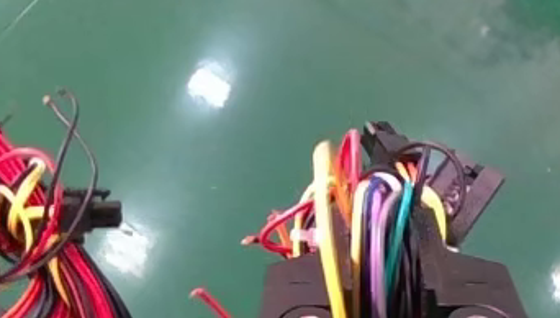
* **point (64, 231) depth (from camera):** 9.3 in.
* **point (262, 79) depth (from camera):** 82.5 in.
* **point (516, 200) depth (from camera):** 93.5 in.
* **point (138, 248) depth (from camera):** 58.8 in.
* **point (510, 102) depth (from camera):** 111.7 in.
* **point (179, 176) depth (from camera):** 66.3 in.
